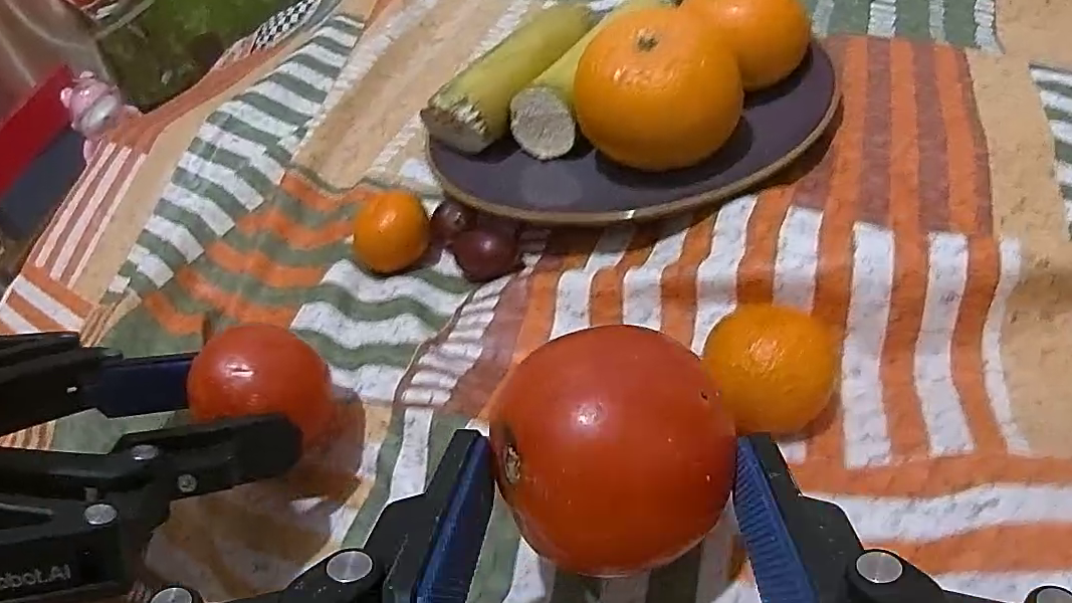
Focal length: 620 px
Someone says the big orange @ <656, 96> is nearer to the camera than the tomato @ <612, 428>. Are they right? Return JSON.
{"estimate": "no"}
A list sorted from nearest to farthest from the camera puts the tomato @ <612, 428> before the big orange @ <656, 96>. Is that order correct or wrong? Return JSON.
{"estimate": "correct"}
